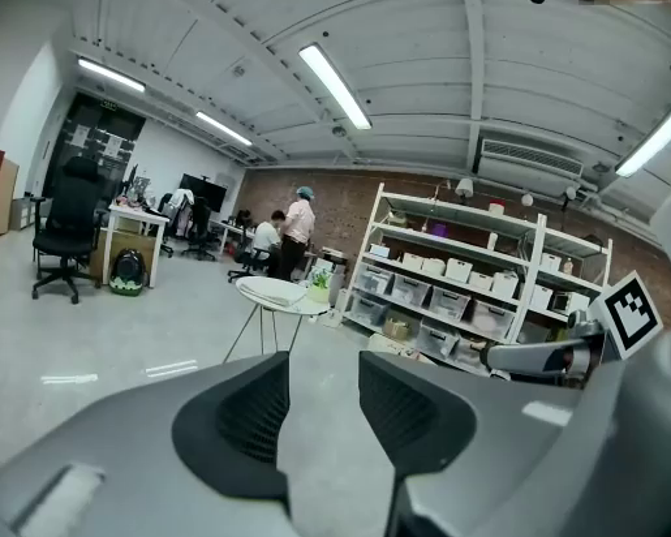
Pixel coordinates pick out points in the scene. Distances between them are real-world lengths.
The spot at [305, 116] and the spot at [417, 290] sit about 117.7 in from each other.
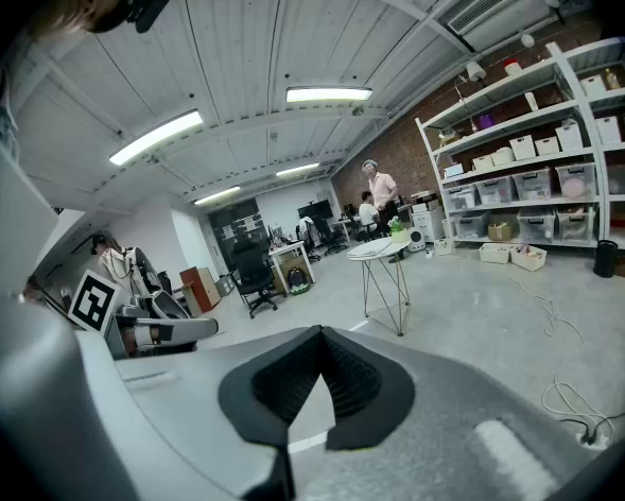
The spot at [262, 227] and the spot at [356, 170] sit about 131.3 in from each other.
